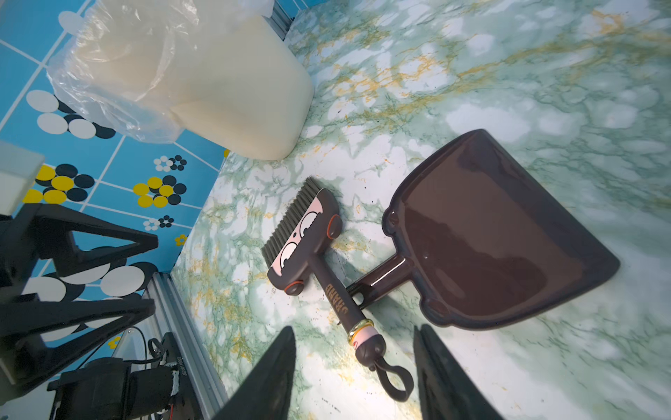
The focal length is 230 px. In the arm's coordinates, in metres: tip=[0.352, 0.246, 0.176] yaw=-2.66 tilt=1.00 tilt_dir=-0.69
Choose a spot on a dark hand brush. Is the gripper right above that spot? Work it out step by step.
Dark hand brush: at (311, 225)
Going straight down, the gripper lands at: (438, 325)
Offset right in the image ≈ -0.155 m
Offset up in the image ≈ 0.116 m
Image right, in the arm's axes = (cos(yaw), sin(yaw)) = (cos(-2.66), sin(-2.66)) = (-0.886, -0.463)
Image up, in the arm's axes = (-sin(yaw), cos(yaw)) = (0.463, -0.886)
Move = offset right × image right + offset up × image up = -0.155 × (-0.886, -0.463) + 0.116 × (0.463, -0.886) = (0.191, -0.031) m
New position = tip + move = (0.352, 0.246) + (0.191, -0.031) = (0.543, 0.215) m
Distance to move = √(0.191² + (-0.031)²) = 0.193 m
Lined up (within 0.02 m)? 0.193 ≥ 0.02, so no
